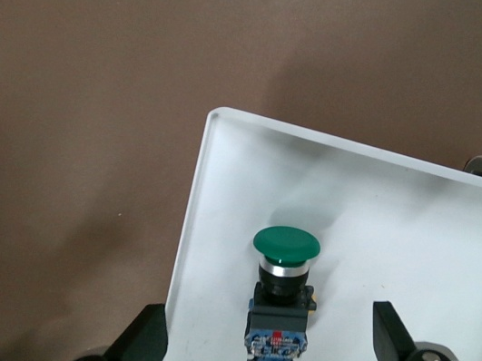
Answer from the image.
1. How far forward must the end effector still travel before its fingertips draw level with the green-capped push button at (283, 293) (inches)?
2
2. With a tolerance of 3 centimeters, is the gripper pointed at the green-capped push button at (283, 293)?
Yes
